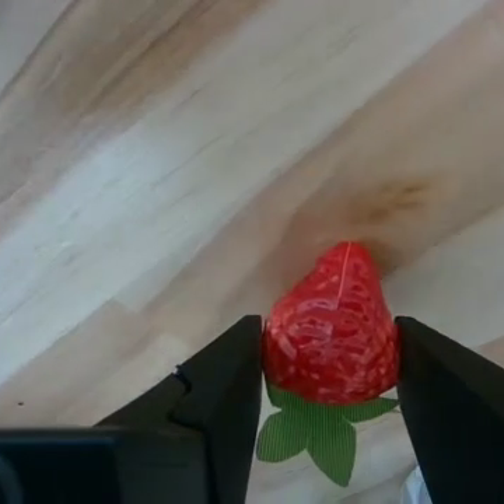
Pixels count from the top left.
(1) Before I do anything, I need to know how wide the strawberry is. Round it.
Solution: around 1 inch
